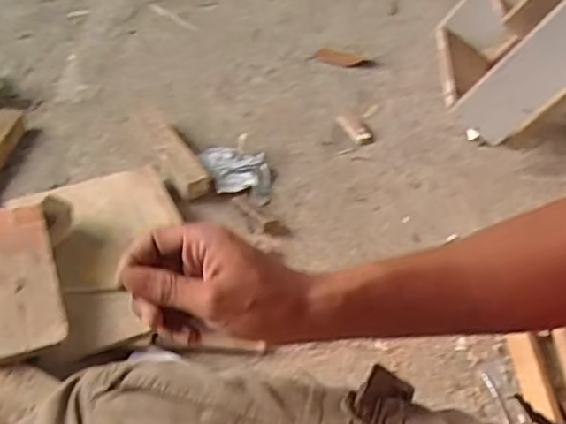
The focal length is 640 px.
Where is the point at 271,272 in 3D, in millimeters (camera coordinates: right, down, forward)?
(-7, 39, 415)

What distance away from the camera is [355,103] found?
1329mm

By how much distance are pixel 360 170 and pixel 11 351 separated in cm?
66.9

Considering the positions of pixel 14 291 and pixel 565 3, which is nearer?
pixel 14 291

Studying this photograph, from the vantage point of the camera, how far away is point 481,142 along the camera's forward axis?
1.222 metres

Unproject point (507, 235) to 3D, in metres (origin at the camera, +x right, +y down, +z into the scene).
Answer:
(0.153, 0.016, 0.444)

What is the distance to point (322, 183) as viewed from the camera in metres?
1.123

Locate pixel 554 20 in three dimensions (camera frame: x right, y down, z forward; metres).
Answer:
(0.408, -0.288, 0.977)

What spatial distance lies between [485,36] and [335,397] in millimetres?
1040

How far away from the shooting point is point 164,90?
128.5cm

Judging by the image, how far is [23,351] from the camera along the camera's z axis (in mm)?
737

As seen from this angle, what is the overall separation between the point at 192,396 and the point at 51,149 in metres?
0.804

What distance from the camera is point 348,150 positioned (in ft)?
3.928

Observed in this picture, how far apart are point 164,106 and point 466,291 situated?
934 millimetres

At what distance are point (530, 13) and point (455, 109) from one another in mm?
190

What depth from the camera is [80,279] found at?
87.4 cm

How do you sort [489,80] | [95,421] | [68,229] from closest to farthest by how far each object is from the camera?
[95,421]
[68,229]
[489,80]

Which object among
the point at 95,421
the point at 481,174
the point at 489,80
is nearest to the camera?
the point at 95,421

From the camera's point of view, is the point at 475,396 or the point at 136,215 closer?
the point at 475,396

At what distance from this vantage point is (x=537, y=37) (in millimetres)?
988

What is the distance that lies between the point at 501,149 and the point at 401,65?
332mm

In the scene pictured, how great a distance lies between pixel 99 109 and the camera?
122.1 centimetres
